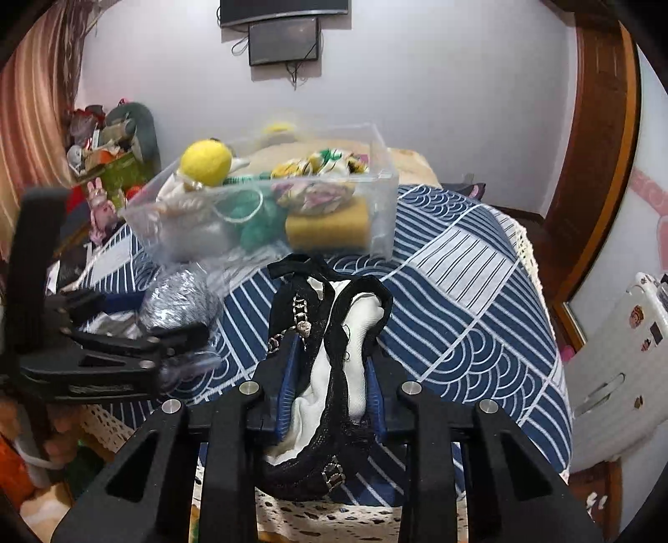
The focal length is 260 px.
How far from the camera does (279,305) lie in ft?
0.462

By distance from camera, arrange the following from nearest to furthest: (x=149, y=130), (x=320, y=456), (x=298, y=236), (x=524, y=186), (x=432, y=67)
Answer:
1. (x=320, y=456)
2. (x=298, y=236)
3. (x=432, y=67)
4. (x=149, y=130)
5. (x=524, y=186)

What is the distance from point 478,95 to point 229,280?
1812 millimetres

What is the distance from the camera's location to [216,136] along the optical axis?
54.91 inches

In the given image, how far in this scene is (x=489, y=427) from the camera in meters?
0.054

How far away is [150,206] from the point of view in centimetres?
18.0

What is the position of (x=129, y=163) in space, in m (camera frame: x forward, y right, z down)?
(1.181, -1.278, -0.738)

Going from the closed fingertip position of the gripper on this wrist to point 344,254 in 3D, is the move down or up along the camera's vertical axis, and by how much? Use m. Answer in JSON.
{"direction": "up", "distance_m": 0.056}

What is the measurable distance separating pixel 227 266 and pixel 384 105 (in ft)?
4.984

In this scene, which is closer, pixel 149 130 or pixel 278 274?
pixel 278 274

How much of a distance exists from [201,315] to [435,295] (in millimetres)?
171

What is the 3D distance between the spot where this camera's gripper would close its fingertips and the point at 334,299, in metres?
0.026

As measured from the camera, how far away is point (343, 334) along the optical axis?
106mm

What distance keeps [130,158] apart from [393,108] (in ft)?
5.564

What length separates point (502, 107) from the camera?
1137 mm

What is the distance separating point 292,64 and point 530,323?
1607mm

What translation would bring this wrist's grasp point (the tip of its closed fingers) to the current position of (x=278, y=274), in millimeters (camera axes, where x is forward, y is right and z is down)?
(39, -33, -39)

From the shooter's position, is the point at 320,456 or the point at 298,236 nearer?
the point at 320,456

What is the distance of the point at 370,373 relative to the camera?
0.288ft

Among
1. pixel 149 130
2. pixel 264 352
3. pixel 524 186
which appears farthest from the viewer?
pixel 524 186

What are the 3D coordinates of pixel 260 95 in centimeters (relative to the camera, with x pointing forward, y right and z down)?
(123.2, -39.7, -108.9)

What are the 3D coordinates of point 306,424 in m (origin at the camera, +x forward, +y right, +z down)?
(0.078, -0.007, 0.050)

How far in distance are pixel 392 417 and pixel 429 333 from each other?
0.106 m

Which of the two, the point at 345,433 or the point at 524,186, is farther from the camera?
the point at 524,186

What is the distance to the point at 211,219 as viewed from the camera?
7.62 inches

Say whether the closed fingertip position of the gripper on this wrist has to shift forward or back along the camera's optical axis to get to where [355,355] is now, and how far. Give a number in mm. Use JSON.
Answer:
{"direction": "back", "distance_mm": 31}

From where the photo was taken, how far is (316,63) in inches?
43.26
